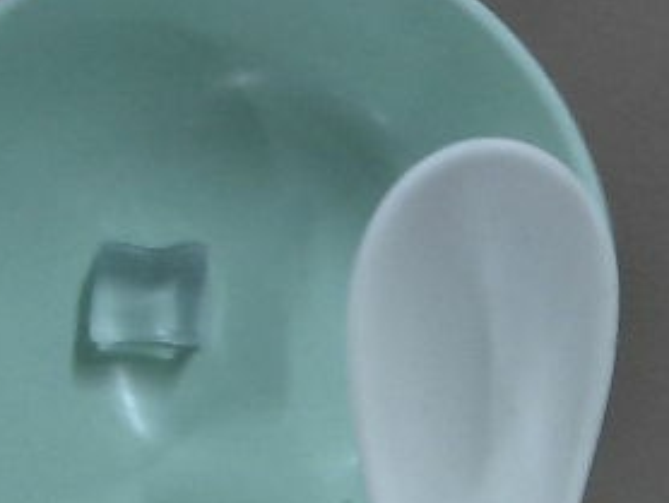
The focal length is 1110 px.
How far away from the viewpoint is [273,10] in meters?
0.218

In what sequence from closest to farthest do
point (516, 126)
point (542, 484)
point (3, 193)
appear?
1. point (542, 484)
2. point (516, 126)
3. point (3, 193)

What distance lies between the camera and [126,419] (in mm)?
243

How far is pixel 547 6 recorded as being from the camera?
25.1cm

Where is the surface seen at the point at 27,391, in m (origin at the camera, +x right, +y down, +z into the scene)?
(-0.062, 0.028, 0.231)

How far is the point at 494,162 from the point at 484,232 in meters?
0.011

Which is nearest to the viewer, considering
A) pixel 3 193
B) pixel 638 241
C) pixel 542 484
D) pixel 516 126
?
pixel 542 484

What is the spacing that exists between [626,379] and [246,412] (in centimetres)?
8.4

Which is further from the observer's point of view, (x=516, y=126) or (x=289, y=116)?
(x=289, y=116)

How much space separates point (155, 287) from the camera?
0.244 metres

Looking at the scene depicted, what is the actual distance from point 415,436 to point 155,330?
0.330 ft

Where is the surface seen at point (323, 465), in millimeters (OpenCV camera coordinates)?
(-2, 46, 242)

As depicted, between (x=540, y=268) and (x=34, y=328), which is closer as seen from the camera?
(x=540, y=268)

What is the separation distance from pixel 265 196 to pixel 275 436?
0.173 feet

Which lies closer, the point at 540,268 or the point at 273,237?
the point at 540,268

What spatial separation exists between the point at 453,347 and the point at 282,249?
93mm

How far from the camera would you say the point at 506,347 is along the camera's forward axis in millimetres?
161

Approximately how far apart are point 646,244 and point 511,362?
3.91 inches

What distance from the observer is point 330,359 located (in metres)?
0.246

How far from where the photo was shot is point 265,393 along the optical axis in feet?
0.807

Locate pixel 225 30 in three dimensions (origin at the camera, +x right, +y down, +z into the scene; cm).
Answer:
(-2.2, -4.5, 22.6)

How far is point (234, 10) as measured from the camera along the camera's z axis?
22.0 centimetres

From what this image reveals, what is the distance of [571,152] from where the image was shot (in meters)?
0.191
